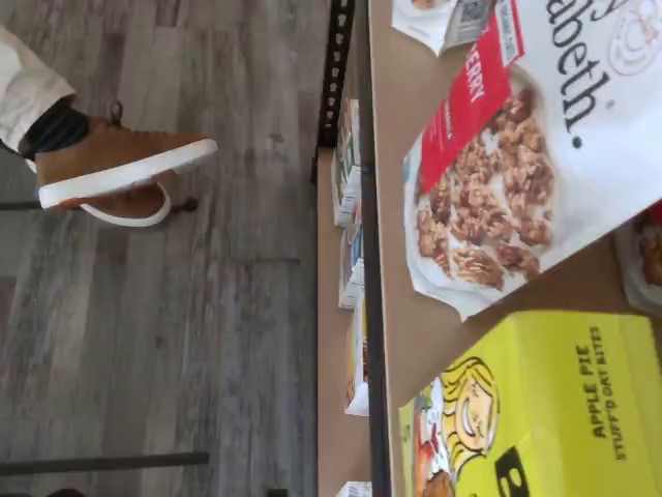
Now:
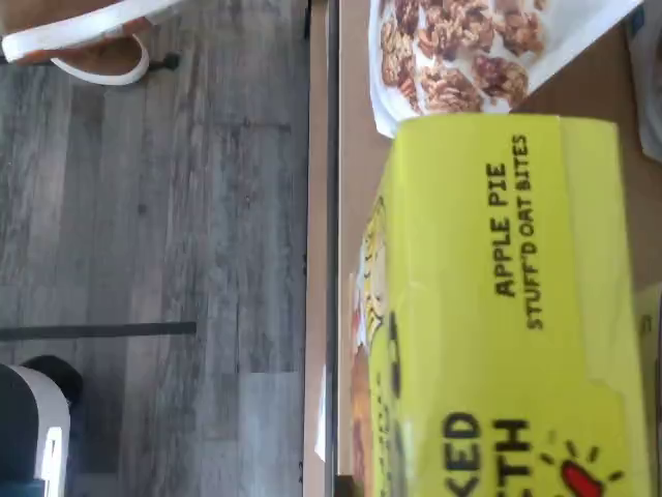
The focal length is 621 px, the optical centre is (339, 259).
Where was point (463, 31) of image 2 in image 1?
[488, 227]
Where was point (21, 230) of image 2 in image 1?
[42, 364]
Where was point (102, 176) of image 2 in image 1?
[123, 310]
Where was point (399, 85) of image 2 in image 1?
[434, 257]
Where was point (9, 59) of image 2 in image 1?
[44, 205]
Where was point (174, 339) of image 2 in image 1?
[187, 470]
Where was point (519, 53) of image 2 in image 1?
[532, 245]
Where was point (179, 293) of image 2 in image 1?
[192, 423]
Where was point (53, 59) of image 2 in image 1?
[82, 205]
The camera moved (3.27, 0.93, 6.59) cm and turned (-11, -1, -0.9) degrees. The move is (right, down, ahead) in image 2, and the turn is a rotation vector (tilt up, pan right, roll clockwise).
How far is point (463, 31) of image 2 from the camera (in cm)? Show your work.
Match in image 1: (488, 227)
Lens distortion: small
Without the rotation = (488, 227) rotated by (11, 1, 0.9) degrees = (505, 107)
Shift in y = 107 - 31 = 76 px
Pixels from centre = 107 - 259 = -152 px
Depth = (focal length * move down - pixels from centre * move ahead) / shift = (621 * 0.93 - (-152) * 6.59) / 76 = (577.53 - (-1001.68)) / 76 = 1579.21 / 76 = 20.8 cm
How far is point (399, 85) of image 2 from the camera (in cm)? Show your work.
Match in image 1: (434, 257)
Lens distortion: small
Without the rotation = (434, 257) rotated by (11, 1, 0.9) degrees = (448, 138)
Shift in y = 138 - 85 = 53 px
Pixels from centre = 138 - 259 = -121 px
Depth = (focal length * move down - pixels from centre * move ahead) / shift = (621 * 0.93 - (-121) * 6.59) / 53 = (577.53 - (-797.39)) / 53 = 1374.92 / 53 = 25.9 cm
